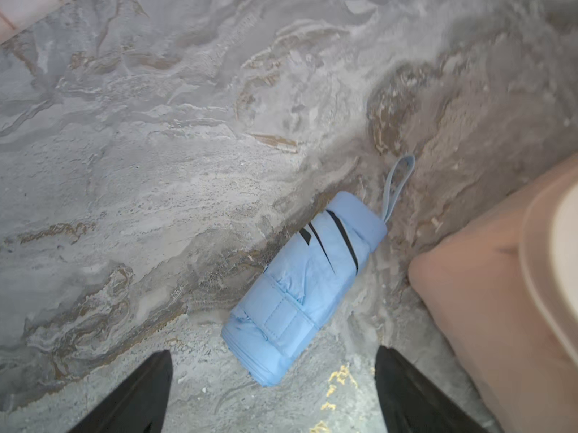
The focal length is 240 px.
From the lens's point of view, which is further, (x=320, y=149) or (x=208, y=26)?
(x=208, y=26)

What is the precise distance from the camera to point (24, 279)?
0.204 metres

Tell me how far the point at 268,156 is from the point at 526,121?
270 mm

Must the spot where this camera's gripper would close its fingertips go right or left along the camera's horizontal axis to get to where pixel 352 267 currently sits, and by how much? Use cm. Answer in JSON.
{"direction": "right", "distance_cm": 5.6}

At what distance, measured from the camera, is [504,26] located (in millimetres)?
293

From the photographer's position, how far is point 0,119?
232mm

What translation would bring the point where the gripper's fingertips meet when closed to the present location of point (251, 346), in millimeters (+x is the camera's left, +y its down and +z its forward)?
(20, 32, 71)

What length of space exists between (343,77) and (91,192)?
278mm

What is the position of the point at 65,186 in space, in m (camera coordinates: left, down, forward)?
(0.218, -0.028, 0.224)

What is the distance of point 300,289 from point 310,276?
0.012 metres

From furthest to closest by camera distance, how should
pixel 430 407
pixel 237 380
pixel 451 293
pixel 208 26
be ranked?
pixel 208 26 → pixel 237 380 → pixel 451 293 → pixel 430 407

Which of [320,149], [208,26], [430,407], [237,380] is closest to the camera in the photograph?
[430,407]

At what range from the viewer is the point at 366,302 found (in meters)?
0.222

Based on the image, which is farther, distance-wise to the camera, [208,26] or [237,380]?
[208,26]

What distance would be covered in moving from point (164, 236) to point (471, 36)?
38.5 centimetres

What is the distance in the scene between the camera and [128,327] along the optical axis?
0.203 metres

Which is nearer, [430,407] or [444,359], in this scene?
[430,407]

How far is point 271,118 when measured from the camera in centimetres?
25.1

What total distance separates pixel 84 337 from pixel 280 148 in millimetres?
239

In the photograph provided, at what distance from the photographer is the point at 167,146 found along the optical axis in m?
0.238

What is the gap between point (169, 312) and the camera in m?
0.208

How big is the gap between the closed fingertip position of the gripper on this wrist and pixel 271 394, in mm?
139

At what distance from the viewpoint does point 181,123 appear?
24.4 centimetres

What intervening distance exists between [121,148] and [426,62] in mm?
332

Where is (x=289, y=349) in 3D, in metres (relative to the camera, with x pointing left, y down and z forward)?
(0.000, 0.087, 0.167)

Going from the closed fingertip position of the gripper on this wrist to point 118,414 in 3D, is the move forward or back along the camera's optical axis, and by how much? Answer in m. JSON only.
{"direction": "back", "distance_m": 0.035}

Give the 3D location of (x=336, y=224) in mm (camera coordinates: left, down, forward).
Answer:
(-38, 6, 201)
